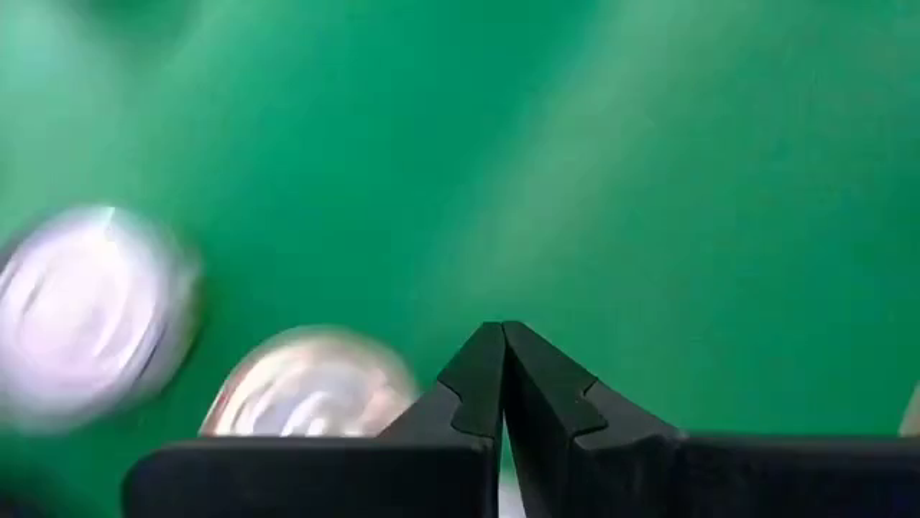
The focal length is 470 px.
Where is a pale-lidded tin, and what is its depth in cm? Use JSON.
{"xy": [311, 392], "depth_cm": 20.6}
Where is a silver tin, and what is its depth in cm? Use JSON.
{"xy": [88, 305], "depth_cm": 19.7}
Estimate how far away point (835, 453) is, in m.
0.04
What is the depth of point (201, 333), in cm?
22.6
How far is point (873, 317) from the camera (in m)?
0.22
